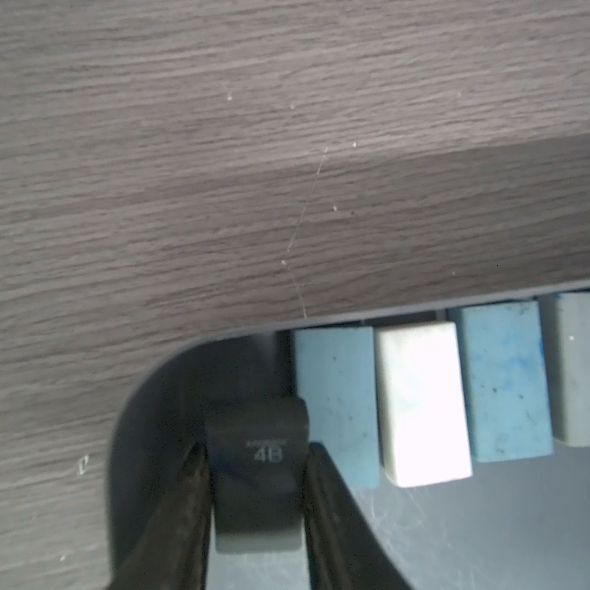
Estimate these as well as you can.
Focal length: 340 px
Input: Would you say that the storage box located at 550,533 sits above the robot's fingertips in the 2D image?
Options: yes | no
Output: no
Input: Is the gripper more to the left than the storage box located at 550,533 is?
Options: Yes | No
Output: Yes
